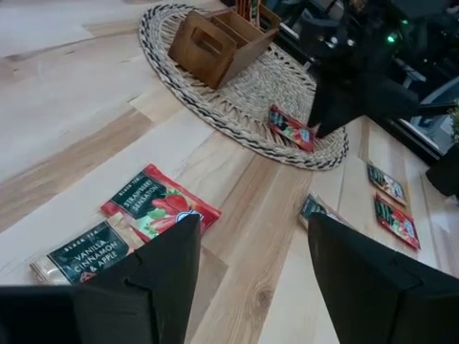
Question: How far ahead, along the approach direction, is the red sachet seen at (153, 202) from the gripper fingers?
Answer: Around 5.1 inches to go.

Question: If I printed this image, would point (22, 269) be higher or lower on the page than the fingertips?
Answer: In the image, point (22, 269) appears lower than the fingertips.

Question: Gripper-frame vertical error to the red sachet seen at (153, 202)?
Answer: In gripper coordinates, the vertical correction needed to align with the red sachet seen at (153, 202) is 2.0 inches down.

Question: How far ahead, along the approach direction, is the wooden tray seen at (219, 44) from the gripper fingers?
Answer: Around 12.3 inches to go.

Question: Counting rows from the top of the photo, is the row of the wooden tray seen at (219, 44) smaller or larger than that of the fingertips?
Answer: The row number is smaller for the wooden tray seen at (219, 44).

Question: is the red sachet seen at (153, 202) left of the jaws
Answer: yes

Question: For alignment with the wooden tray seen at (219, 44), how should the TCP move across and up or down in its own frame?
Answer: Move 0.9 inches to the left and 3.0 inches up.

